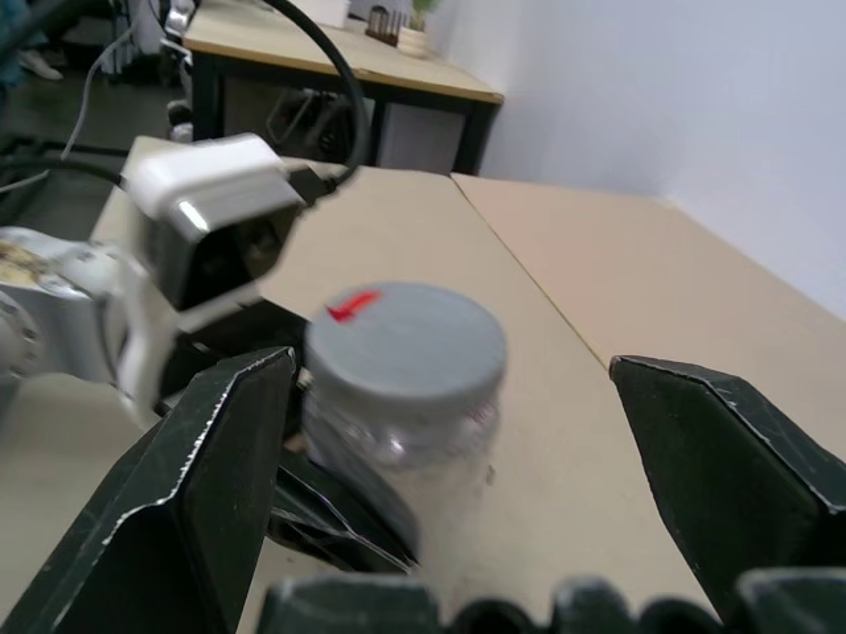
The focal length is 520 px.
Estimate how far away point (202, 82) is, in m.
1.069
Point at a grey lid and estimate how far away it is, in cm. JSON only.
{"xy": [418, 350], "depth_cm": 12.2}
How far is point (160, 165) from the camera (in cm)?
13.3
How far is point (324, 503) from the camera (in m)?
0.129
